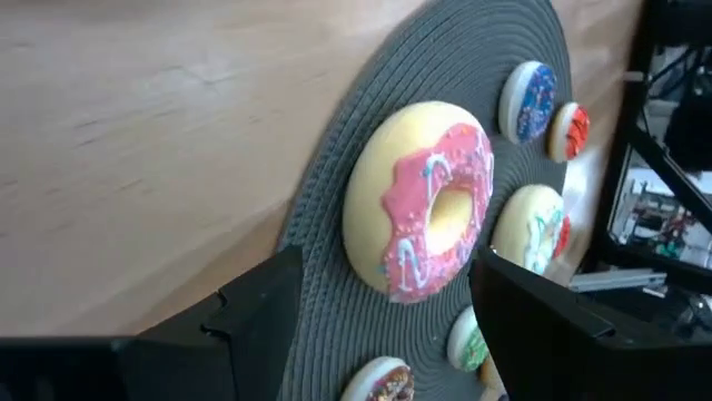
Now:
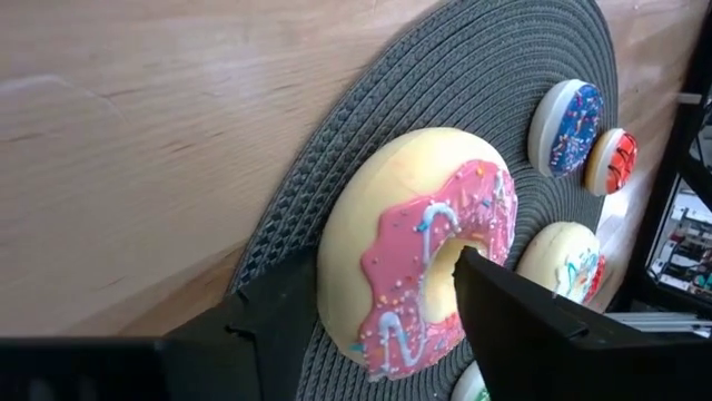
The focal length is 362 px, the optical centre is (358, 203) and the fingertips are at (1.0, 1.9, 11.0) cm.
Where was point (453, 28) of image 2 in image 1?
[436, 23]
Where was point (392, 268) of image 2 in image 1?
[406, 204]
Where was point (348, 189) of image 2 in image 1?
[366, 150]
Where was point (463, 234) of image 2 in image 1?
[454, 183]
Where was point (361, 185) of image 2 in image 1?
[377, 147]
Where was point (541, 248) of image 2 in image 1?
[514, 206]
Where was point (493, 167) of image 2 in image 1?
[474, 130]
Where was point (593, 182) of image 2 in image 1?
[554, 149]
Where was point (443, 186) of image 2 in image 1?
[439, 141]
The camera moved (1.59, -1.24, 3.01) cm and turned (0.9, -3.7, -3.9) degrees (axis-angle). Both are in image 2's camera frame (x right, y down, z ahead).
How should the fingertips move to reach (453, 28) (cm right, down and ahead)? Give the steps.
Match in image 1: (436, 23)
Lens distortion: small
With the camera's turn undone = (436, 23) rotated by (-0.9, 3.7, 3.9) degrees = (472, 34)
Shift in x = 472 - 453 = 19 px
Pixels from centre = 472 - 358 = 114 px
Depth = (focal length * move right - pixels from centre * move ahead) / shift = (362 * 1.59 - 114 * 3.01) / 19 = (575.58 - 343.14) / 19 = 232.44 / 19 = 12.2 cm
Right of the camera = (x - centre x) * depth / focal length = (453 - 358) * 12.2 / 362 = 3.2 cm
Down from the camera = (y - centre y) * depth / focal length = (28 - 203) * 12.2 / 362 = -5.9 cm
Offset = (right, down, depth) - fingertips = (3.2, -5.9, 12.2) - (1.0, 1.9, 11.0) = (2.2, -7.8, 1.2) cm
Between the fingers? no
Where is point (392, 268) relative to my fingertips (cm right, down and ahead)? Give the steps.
Match in image 1: (406, 204)
Lens distortion: small
With the camera's turn undone = (406, 204) rotated by (-0.9, 3.7, 3.9) degrees = (430, 214)
Shift in y = 214 - 268 = -54 px
Pixels from centre = 214 - 203 = 11 px
Depth = (focal length * move down - pixels from centre * move ahead) / shift = (362 * (-1.24) - 11 * 3.01) / (-54) = (-448.88 - 33.11) / (-54) = -481.99 / (-54) = 8.9 cm
Right of the camera = (x - centre x) * depth / focal length = (392 - 358) * 8.9 / 362 = 0.8 cm
Down from the camera = (y - centre y) * depth / focal length = (268 - 203) * 8.9 / 362 = 1.6 cm
Offset = (right, down, depth) - fingertips = (0.8, 1.6, 8.9) - (1.0, 1.9, 11.0) = (-0.2, -0.3, -2.1) cm
Between the fingers? yes
